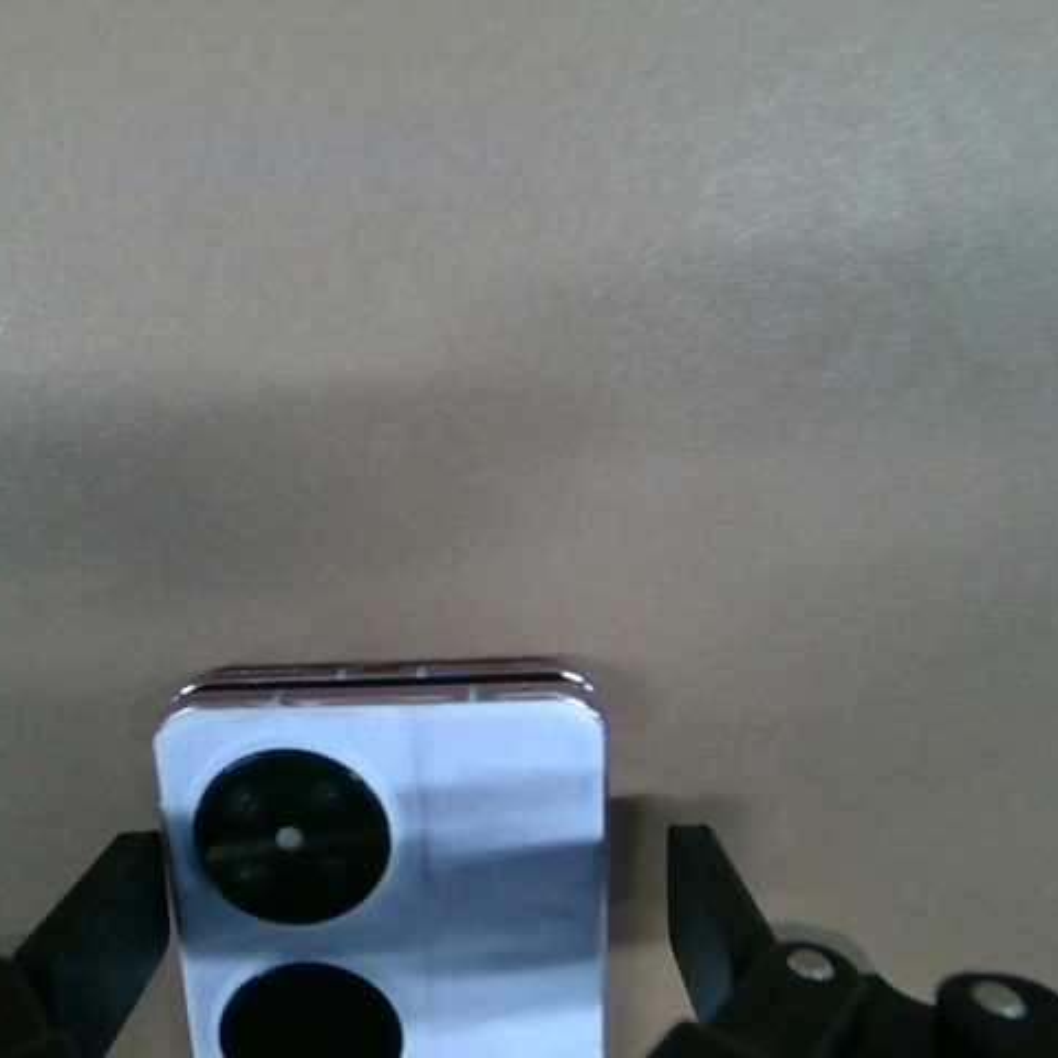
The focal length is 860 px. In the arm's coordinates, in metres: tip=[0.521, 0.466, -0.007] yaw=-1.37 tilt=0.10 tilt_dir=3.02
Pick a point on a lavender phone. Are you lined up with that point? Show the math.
Lavender phone: at (386, 827)
Where the gripper would land: (418, 842)
Gap right in the picture ≈ -0.002 m
Gap up in the picture ≈ 0.020 m
Picture right, in the arm's axes = (cos(yaw), sin(yaw)) = (cos(-1.37), sin(-1.37)) = (0.199, -0.980)
Picture up, in the arm's axes = (-sin(yaw), cos(yaw)) = (0.980, 0.199)
Move = gap right * picture right + gap up * picture up = -0.002 * (0.199, -0.980) + 0.020 * (0.980, 0.199) = (0.019, 0.006) m
Goal = tip + move = (0.521, 0.466) + (0.019, 0.006) = (0.540, 0.472) m
Distance to move = sqrt(0.019^2 + 0.006^2) = 0.01992 m
Lined up (within 0.02 m)? 0.01992 < 0.02, so yes
